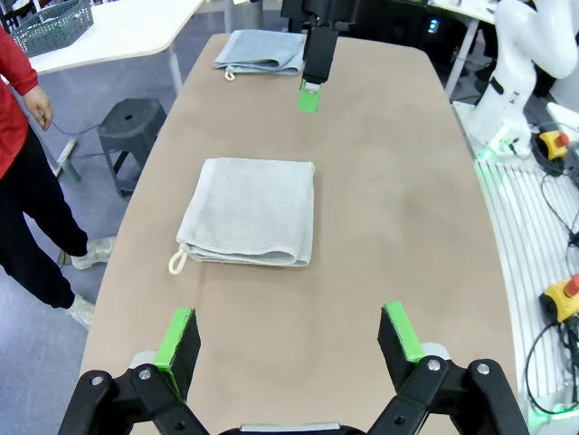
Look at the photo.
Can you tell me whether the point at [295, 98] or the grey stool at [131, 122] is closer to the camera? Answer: point at [295, 98]
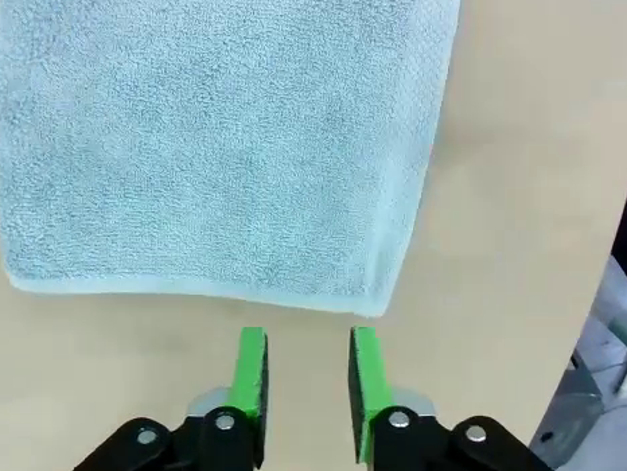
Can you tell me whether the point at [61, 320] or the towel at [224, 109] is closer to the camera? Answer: towel at [224, 109]
